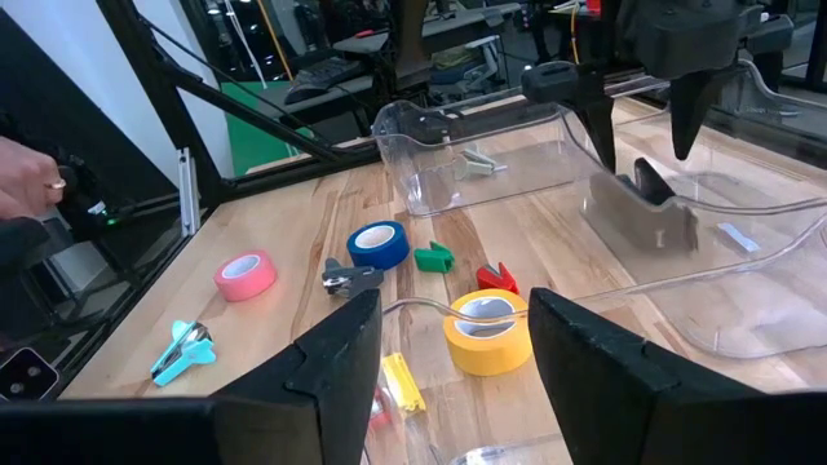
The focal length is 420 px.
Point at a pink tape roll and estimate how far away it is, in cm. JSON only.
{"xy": [246, 275], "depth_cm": 43.0}
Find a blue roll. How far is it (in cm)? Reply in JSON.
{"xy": [377, 243], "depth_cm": 43.4}
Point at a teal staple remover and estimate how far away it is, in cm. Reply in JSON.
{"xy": [188, 350], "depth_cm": 35.6}
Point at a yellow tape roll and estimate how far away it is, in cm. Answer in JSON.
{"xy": [489, 348], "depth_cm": 26.6}
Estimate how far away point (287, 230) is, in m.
0.567
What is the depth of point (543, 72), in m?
0.311
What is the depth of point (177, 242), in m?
0.620
